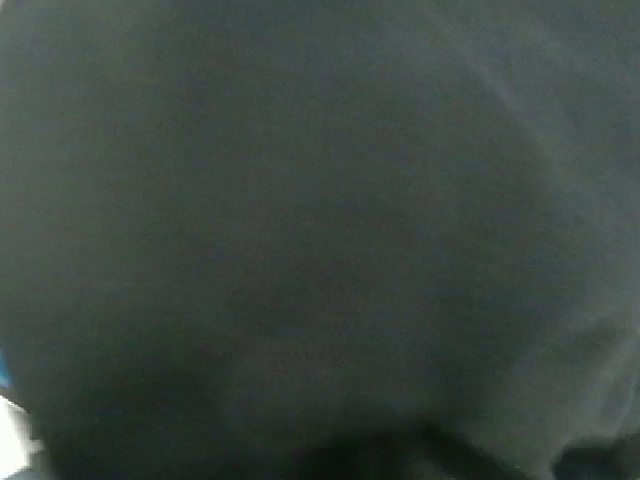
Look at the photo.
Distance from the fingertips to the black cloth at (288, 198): 5.5 cm.
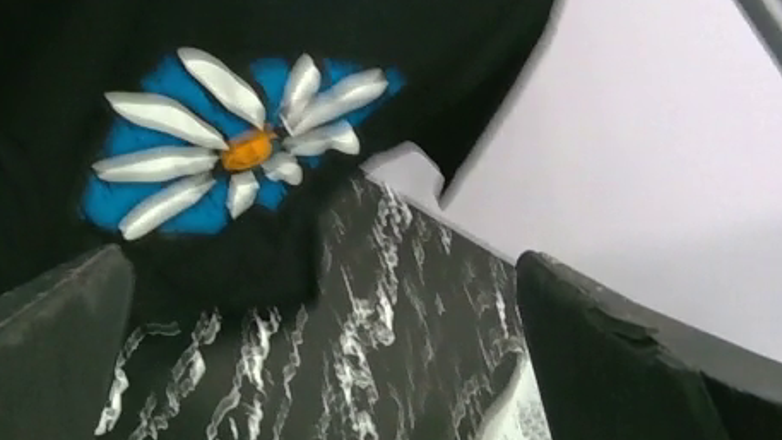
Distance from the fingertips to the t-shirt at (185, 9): 24.1 cm.
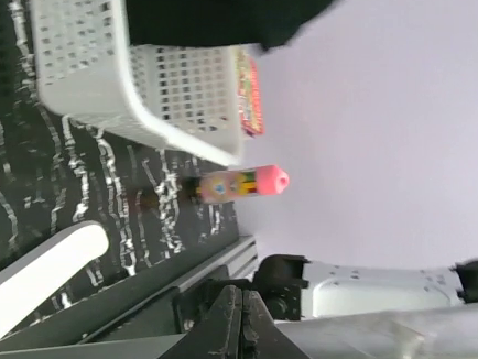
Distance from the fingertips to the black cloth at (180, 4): 31.7 cm.
